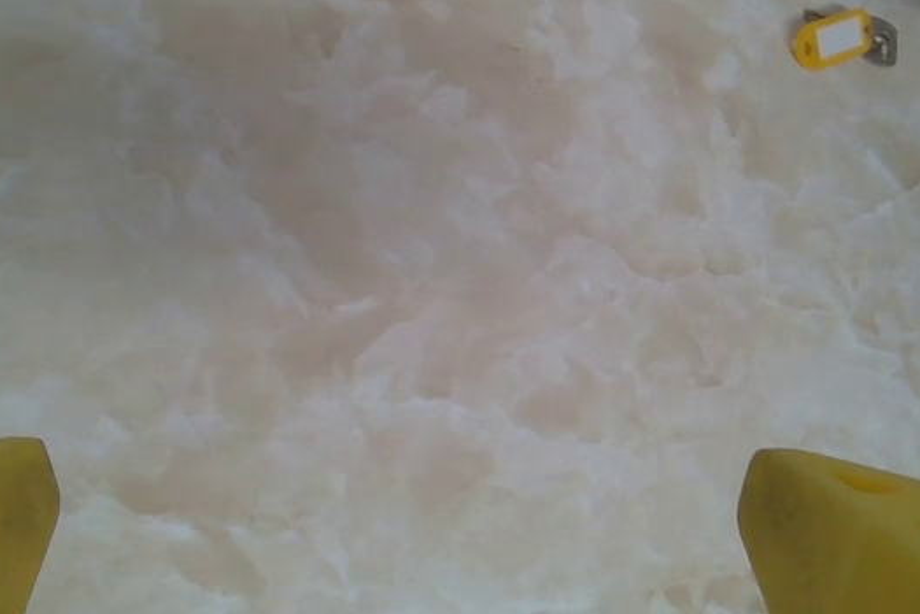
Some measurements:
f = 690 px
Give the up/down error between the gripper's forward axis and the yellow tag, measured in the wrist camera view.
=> Up by 11 millimetres
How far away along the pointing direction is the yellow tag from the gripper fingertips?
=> ~261 millimetres
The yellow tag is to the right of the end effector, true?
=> Yes
